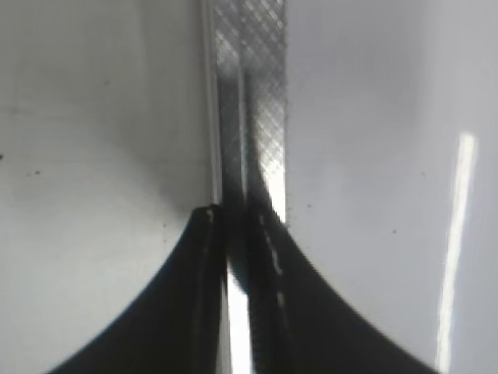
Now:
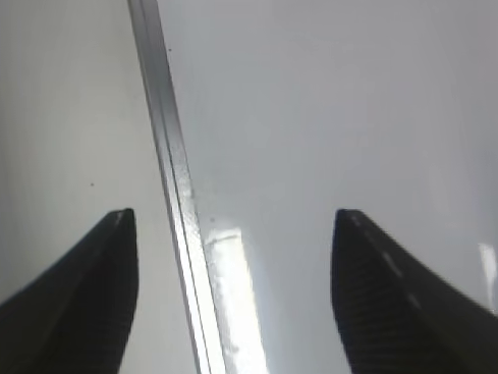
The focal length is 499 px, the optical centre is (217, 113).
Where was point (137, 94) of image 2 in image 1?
out of view
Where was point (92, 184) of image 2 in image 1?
[3, 140]
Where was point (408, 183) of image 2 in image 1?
out of view
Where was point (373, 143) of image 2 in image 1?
out of view
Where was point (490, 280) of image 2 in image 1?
out of view
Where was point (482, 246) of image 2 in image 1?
out of view
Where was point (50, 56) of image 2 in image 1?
out of view
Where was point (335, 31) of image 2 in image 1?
out of view
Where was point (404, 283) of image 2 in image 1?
on the gripper
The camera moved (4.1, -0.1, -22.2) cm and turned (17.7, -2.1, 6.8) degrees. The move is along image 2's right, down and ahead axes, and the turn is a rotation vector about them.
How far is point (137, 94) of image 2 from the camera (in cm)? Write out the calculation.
Same point in image 1: out of view, so can't triangulate
Estimated depth ≈ 33.1 cm
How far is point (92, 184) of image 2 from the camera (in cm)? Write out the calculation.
Same point in image 1: (3, 140)
Lens distortion: small
Corrected for the turn = (3, 140) rotated by (-17.7, 2.1, -6.8) degrees = (24, 327)
Parallax in y = 327 − 184 = 143 px
Pixels from centre = 327 − 113 = 214 px
Depth = (focal length × move down − pixels from centre × move ahead) ÷ parallax = (499 × (-0.1) − 214 × (-22.2)) ÷ 143 = (-49.9 − (-4750.8)) ÷ 143 = 4700.9 ÷ 143 = 32.9 cm
